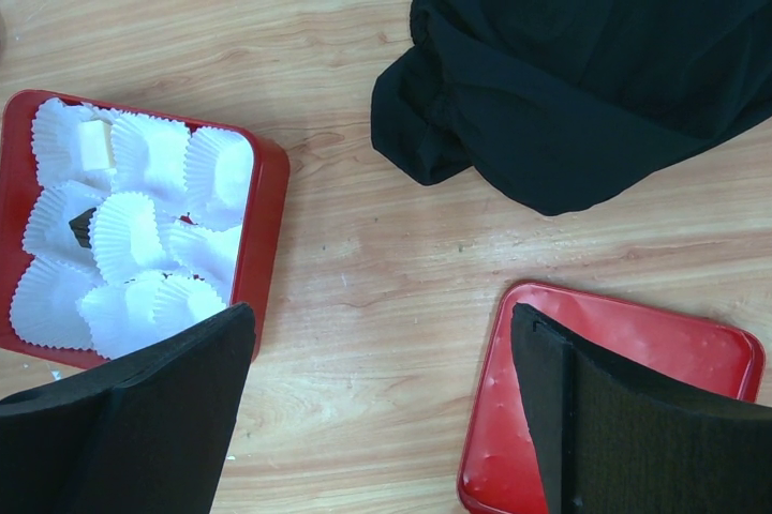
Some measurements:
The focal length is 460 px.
### Give me the range from the camera to the black cloth near (566, 93). Roughly is fine.
About 0.25 m.

### Give me the range from the camera to the red box near (17, 192). Roughly is fine.
About 0.33 m.

### Is the pointing axis of your fingers within 0.04 m of the black cloth near (566, 93)? Write 1 for yes and 0 for no.
0

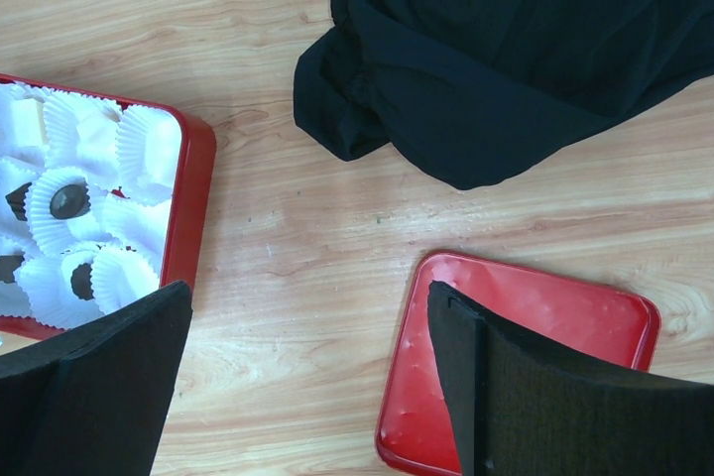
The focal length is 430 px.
### Give me the range from the camera to the black cloth near (479, 81). Roughly is fine.
About 0.25 m.

